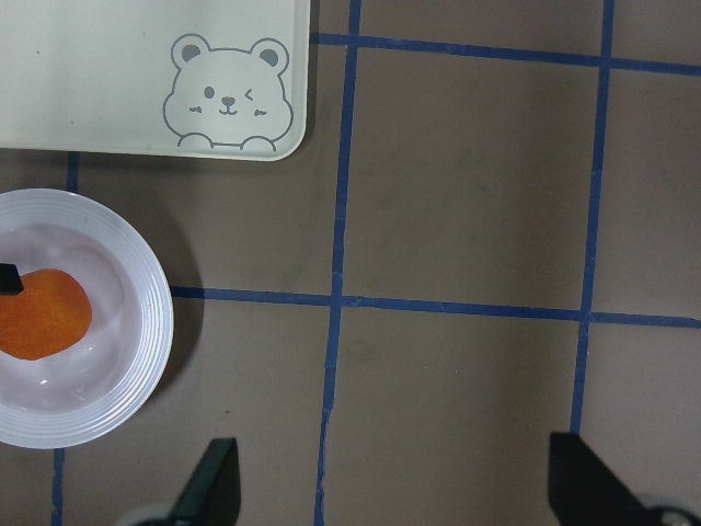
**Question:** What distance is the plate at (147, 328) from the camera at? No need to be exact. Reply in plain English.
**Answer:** Its depth is about 0.45 m.

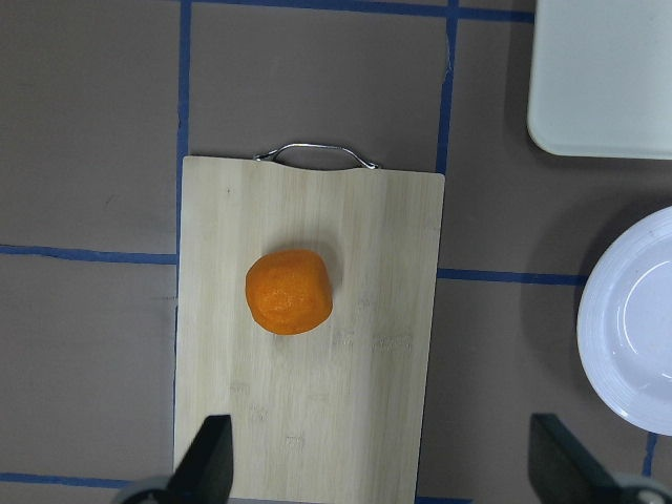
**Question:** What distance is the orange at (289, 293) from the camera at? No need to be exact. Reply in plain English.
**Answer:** Its depth is about 0.40 m.

